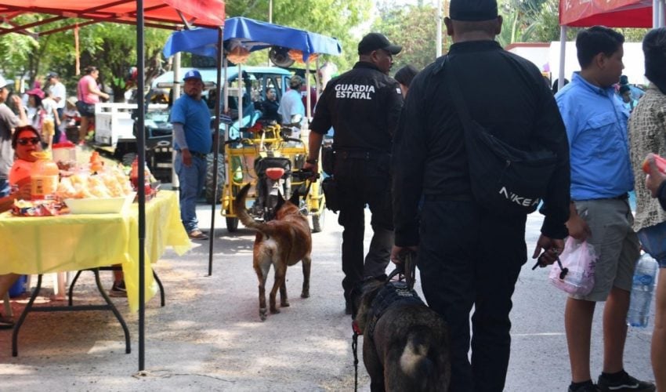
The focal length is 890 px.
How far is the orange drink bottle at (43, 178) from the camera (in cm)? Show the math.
Opposite edges: (43, 151), (43, 199)
Real size ≈ 33.8 cm
Size in pixels = 199 - 151 = 48 px
Distance = focal length * real size / size in pixels = 890 * 33.8 / 48 = 626.7 cm
